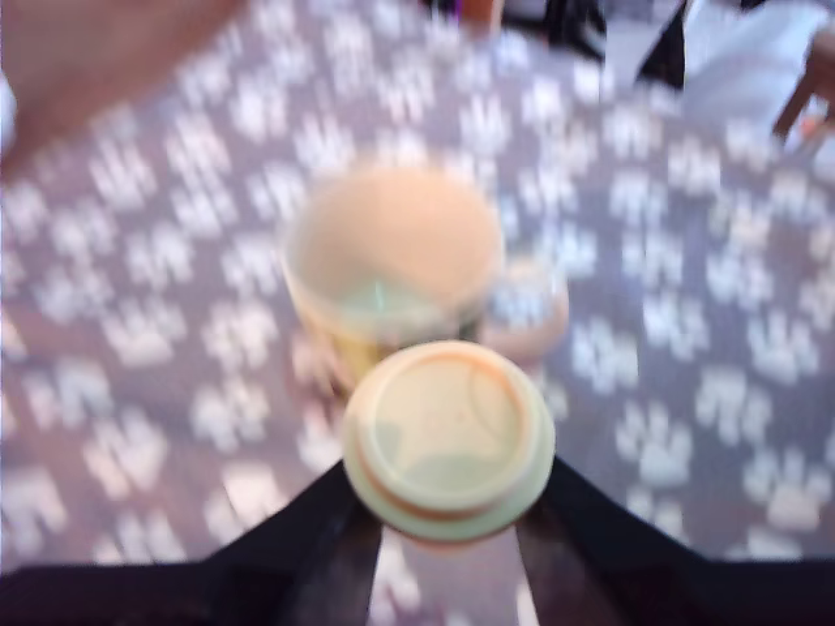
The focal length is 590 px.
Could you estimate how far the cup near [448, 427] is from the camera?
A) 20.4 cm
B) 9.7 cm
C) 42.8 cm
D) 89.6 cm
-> B
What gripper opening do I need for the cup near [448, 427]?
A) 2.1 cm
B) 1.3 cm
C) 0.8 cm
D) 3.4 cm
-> D
